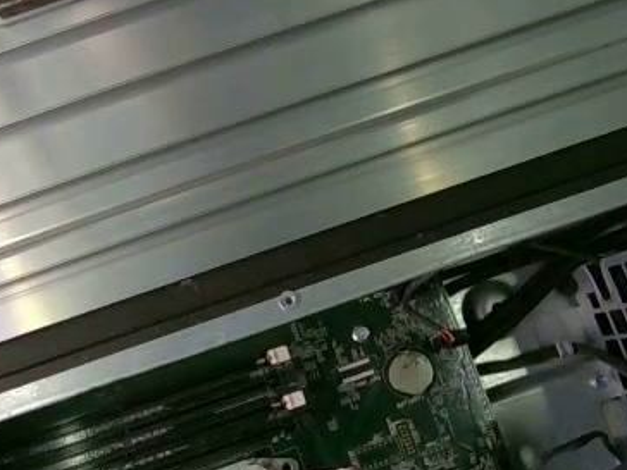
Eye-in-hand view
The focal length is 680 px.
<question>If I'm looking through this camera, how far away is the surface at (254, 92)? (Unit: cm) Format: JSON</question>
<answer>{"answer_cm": 36.4}</answer>
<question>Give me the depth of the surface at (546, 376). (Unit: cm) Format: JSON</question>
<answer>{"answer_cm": 33.7}</answer>
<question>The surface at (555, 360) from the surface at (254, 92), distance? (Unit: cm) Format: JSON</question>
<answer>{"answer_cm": 20.1}</answer>
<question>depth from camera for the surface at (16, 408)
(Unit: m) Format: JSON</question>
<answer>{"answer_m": 0.157}</answer>
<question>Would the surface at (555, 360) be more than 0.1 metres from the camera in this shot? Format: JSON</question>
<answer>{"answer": true}</answer>
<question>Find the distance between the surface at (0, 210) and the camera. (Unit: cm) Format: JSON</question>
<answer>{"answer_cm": 33.9}</answer>
